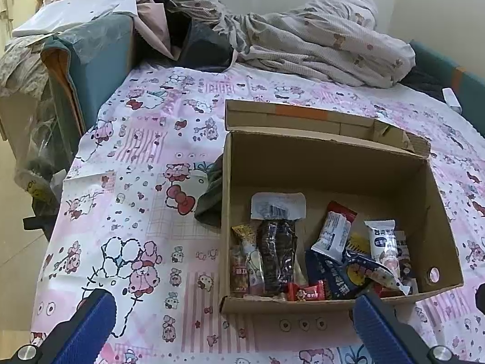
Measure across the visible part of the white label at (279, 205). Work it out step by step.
True size ≈ 7.0 cm
Edge pixels: (251, 205), (305, 206)
Apparent size = √((305 - 251)² + (206 - 205)²) = 54 px
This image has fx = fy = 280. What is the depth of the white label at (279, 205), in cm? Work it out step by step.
Depth = focal length × true size / apparent size = 280 × 7.0 / 54 = 36.3 cm
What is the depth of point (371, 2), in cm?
99.8
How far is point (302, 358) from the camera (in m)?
0.268
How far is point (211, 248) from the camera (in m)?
0.360
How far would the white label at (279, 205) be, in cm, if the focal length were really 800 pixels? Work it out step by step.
Depth = focal length × true size / apparent size = 800 × 7.0 / 54 = 103.7 cm
